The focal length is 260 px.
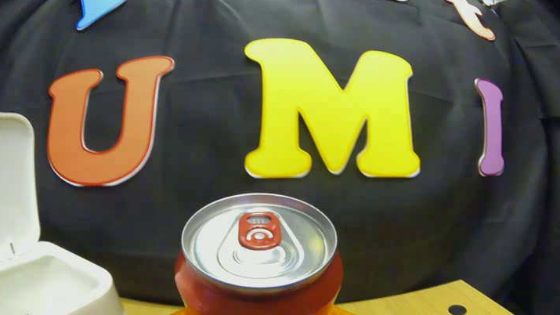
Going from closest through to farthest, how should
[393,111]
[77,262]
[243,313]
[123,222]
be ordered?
[243,313] → [77,262] → [123,222] → [393,111]

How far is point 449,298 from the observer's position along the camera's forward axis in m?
0.450

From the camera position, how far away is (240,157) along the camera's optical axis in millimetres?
437

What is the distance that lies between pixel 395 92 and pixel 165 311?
0.736 m

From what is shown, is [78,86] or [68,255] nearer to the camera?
[68,255]

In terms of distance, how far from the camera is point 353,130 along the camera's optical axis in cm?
45.4

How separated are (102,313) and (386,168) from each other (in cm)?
49.3

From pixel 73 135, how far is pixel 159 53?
0.266 metres

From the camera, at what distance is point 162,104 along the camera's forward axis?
0.436 meters

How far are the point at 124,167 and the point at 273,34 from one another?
1.383ft

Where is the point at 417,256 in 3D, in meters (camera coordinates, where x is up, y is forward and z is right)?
(-0.241, 0.475, 0.327)

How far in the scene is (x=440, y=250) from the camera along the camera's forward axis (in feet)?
1.589

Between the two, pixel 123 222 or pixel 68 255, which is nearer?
pixel 68 255

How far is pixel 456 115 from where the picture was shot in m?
0.478

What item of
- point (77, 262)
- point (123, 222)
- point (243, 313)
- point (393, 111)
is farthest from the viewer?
point (393, 111)

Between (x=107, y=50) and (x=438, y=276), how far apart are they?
1.046m

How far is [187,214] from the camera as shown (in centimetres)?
42.2

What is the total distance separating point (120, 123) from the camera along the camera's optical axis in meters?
0.421

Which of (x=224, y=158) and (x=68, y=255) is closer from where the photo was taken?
(x=68, y=255)

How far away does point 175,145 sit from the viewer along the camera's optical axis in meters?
0.430

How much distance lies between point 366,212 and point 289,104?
27.0 cm

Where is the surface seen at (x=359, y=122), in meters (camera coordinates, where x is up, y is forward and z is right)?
(0.079, 0.456, 0.150)

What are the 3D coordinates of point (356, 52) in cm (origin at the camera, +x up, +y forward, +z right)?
(26.1, 48.0, 16.4)
